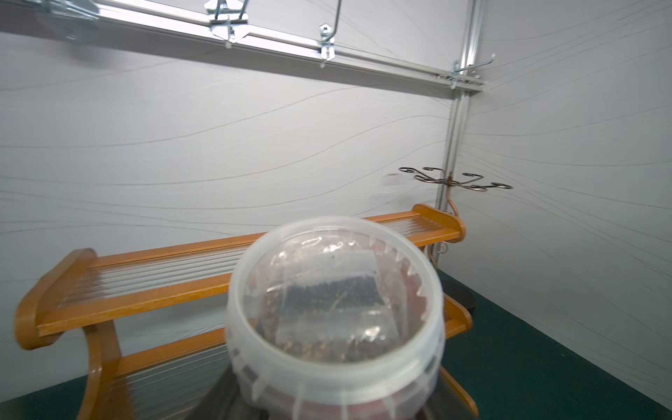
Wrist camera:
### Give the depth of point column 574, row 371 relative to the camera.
Point column 574, row 371 sits about 48.2 cm away.

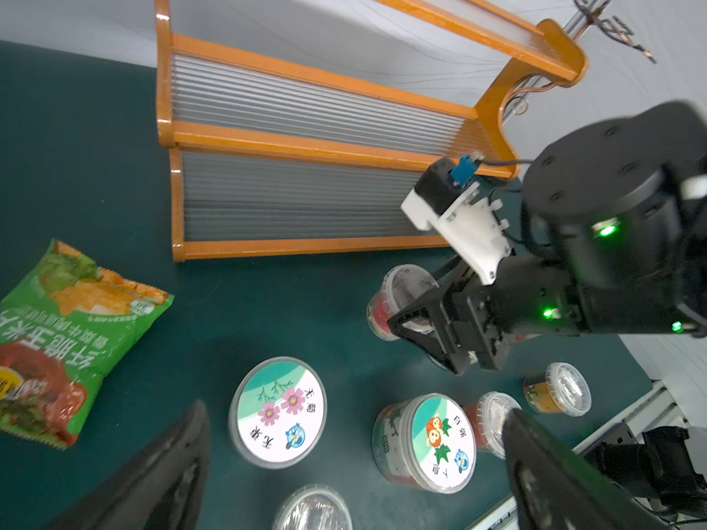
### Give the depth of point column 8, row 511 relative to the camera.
Point column 8, row 511 sits about 24.1 cm away.

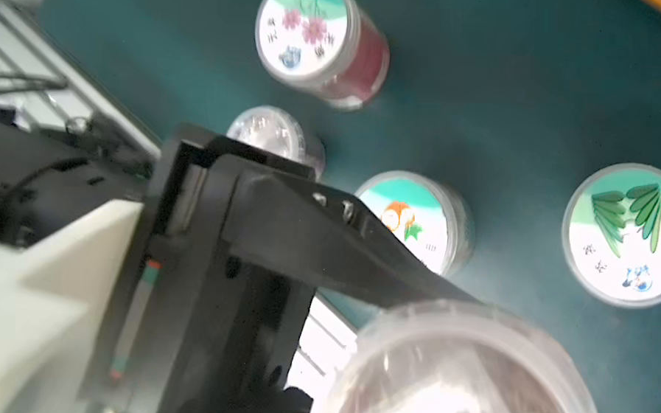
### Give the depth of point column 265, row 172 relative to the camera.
Point column 265, row 172 sits about 14.1 cm away.

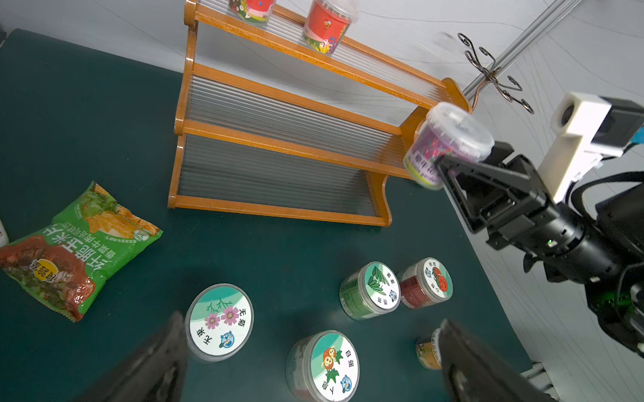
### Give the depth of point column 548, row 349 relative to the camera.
Point column 548, row 349 sits about 68.9 cm away.

